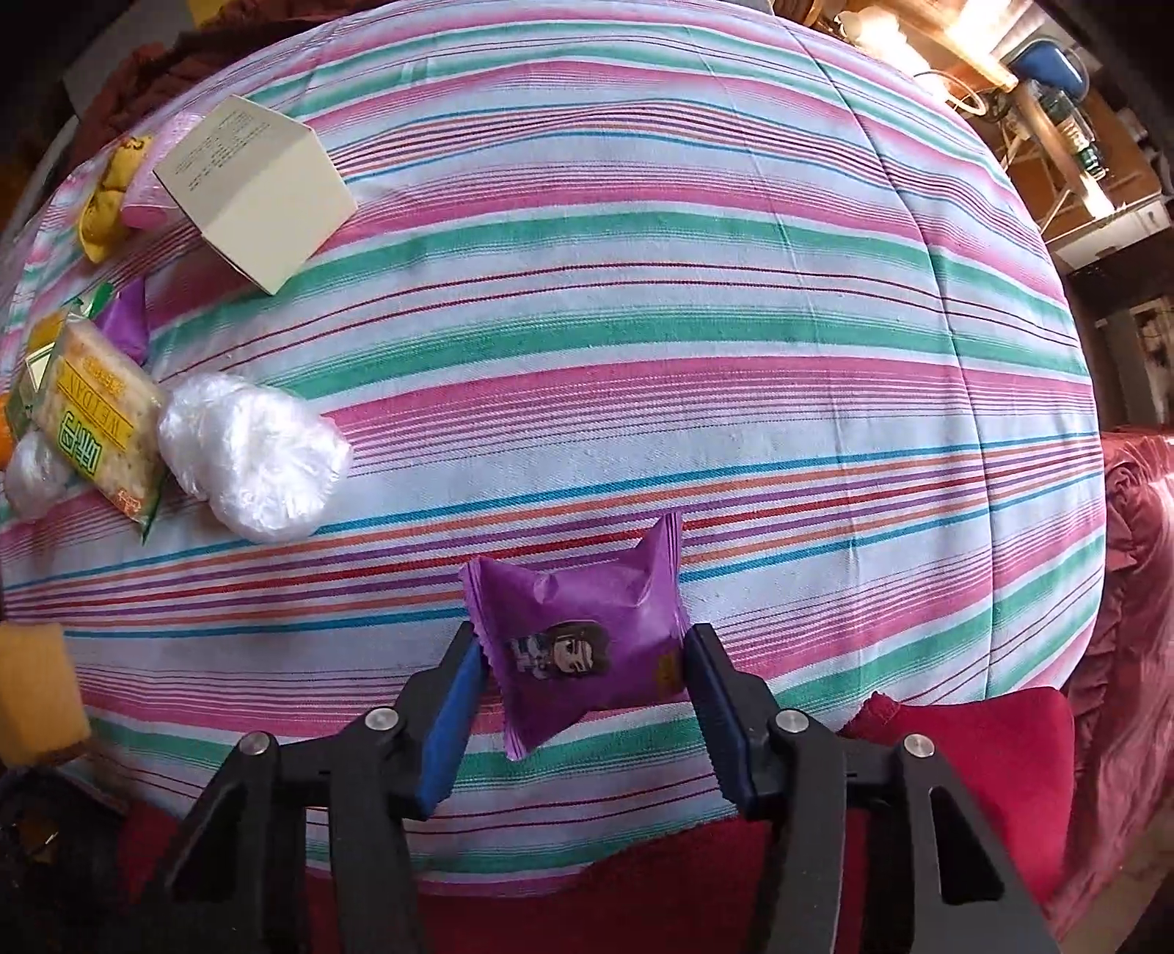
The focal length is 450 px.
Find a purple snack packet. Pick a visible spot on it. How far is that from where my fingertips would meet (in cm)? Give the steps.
Where the fingertips would meet: at (588, 639), depth ≈ 12.9 cm
Purple snack packet: at (577, 641), depth ≈ 10.7 cm
Ahead = object depth − fingertip depth = 10.7 − 12.9 = -2.2 cm
Right of the fingertips ≈ -0.3 cm
Down from the fingertips ≈ -0.6 cm
Total distance = √(ahead² + right² + down²) = √((-2.2)² + (-0.3)² + (-0.6)²) = 2.3 cm
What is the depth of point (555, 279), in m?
0.14
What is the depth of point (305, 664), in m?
0.13
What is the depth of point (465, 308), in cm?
13.9
